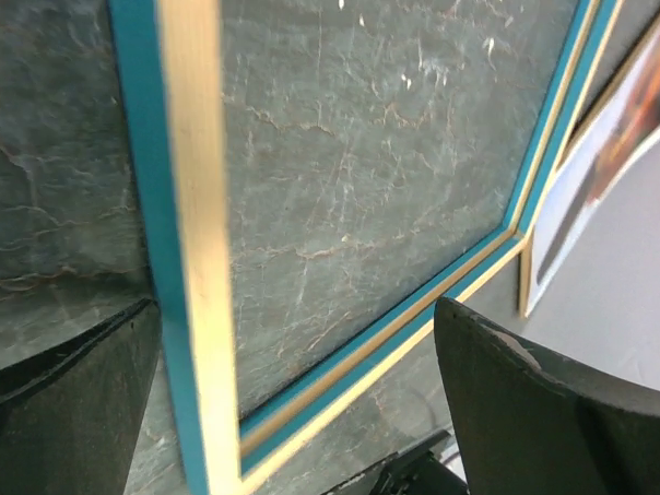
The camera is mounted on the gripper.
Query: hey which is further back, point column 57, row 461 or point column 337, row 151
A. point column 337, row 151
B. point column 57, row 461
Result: A
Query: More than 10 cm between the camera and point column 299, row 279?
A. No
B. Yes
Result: B
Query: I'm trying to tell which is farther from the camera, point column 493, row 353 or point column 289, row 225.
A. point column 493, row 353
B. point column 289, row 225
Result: B
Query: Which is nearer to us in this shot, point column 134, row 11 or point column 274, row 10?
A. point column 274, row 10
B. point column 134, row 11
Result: B
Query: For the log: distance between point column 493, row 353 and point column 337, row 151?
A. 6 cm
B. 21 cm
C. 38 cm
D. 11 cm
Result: D
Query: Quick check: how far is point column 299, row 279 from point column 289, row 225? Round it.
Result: 3 cm
